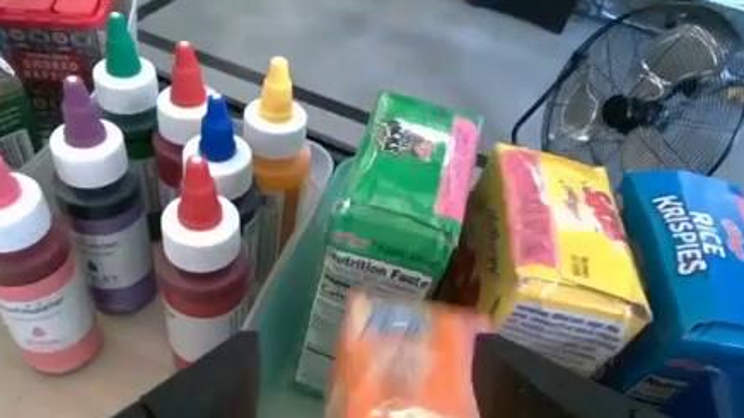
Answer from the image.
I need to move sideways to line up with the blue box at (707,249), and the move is 0.108 m to the right.
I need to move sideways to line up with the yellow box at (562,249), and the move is 0.061 m to the right.
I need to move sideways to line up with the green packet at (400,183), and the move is 0.015 m to the right.
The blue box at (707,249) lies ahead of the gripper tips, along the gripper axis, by 0.063 m.
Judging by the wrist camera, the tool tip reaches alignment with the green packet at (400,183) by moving up.
